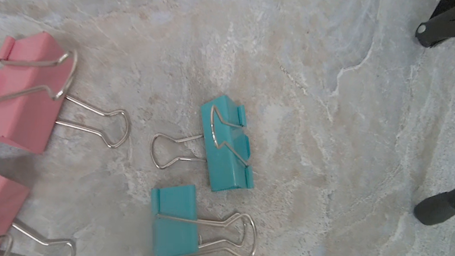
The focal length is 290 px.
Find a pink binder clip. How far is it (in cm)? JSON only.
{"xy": [26, 87], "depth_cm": 13.3}
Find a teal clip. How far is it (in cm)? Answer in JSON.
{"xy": [226, 139], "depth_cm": 17.0}
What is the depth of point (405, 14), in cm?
26.9
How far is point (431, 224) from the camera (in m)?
0.222
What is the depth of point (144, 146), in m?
0.171
